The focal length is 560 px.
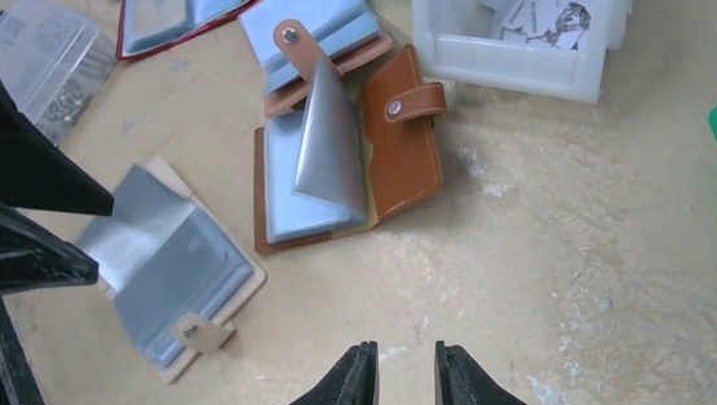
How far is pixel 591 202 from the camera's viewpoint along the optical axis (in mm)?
323

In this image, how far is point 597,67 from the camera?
308 millimetres

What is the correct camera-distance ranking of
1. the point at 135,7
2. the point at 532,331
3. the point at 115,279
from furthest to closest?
the point at 135,7, the point at 115,279, the point at 532,331

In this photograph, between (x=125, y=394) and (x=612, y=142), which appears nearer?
(x=612, y=142)

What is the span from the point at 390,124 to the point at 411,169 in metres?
0.04

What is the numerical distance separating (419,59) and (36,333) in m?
0.38

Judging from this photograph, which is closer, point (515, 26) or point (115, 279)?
point (515, 26)

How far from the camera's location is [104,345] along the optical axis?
17.43 inches

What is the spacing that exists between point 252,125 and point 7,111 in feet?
0.54

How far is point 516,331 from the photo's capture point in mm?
313

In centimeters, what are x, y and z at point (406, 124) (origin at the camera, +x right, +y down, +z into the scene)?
(3.1, -4.9, 35.7)

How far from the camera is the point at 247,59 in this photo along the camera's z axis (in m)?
0.49

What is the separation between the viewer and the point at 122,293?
0.43m

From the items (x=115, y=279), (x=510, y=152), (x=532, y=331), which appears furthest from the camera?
(x=115, y=279)

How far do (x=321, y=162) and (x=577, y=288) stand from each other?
0.17 meters

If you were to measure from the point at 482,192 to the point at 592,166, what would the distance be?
70 mm

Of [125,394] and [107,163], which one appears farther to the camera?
[107,163]

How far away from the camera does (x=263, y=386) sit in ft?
1.22

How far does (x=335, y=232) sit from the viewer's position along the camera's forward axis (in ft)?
1.27

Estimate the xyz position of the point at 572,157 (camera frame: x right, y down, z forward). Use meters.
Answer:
(0.133, -0.028, 0.339)

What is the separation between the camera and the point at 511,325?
31.6 centimetres

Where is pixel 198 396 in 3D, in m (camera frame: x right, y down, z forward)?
(-0.109, 0.134, 0.388)
